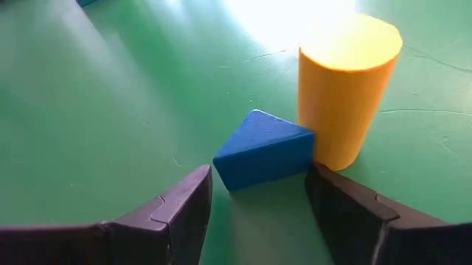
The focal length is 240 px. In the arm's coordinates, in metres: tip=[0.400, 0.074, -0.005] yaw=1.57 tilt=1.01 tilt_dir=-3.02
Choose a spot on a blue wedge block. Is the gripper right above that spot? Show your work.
Blue wedge block: pixel (262, 150)
Spot straight below the gripper: (263, 173)
Gap right in the image: about 0.001 m
Gap up in the image: about 0.002 m
Image right, in the arm's axes = (cos(yaw), sin(yaw)) = (cos(1.57), sin(1.57)) = (0.001, 1.000)
Image up, in the arm's axes = (-sin(yaw), cos(yaw)) = (-1.000, 0.001)
Move = gap right * image right + gap up * image up = 0.001 * (0.001, 1.000) + 0.002 * (-1.000, 0.001) = (-0.002, 0.001) m
Target = tip + move = (0.400, 0.074) + (-0.002, 0.001) = (0.398, 0.075) m
Length of the move = sqrt((-0.002)^2 + 0.001^2) = 0.002 m
Lined up (within 0.02 m)? 0.002 < 0.02, so yes
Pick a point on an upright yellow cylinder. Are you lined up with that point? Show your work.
Upright yellow cylinder: pixel (346, 87)
Spot straight below the gripper: (263, 173)
Gap right in the image: about 0.030 m
Gap up in the image: about 0.003 m
Image right, in the arm's axes = (cos(yaw), sin(yaw)) = (cos(1.57), sin(1.57)) = (0.001, 1.000)
Image up, in the arm's axes = (-sin(yaw), cos(yaw)) = (-1.000, 0.001)
Move = gap right * image right + gap up * image up = 0.030 * (0.001, 1.000) + 0.003 * (-1.000, 0.001) = (-0.003, 0.030) m
Target = tip + move = (0.400, 0.074) + (-0.003, 0.030) = (0.397, 0.104) m
Length of the move = sqrt((-0.003)^2 + 0.030^2) = 0.030 m
Lined up (within 0.02 m)? 0.030 >= 0.02, so no
